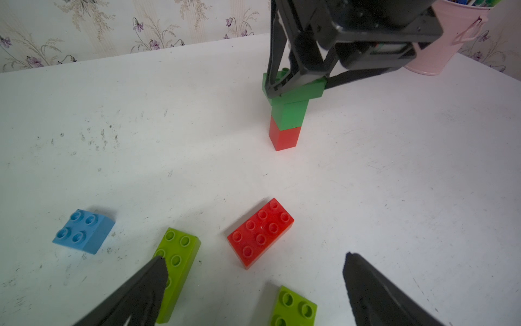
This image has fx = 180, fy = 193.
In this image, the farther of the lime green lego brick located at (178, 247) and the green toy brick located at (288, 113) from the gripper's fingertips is the green toy brick.
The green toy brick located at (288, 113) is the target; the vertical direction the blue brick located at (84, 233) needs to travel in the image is up.
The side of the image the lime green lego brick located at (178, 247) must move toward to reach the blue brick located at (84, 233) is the left.
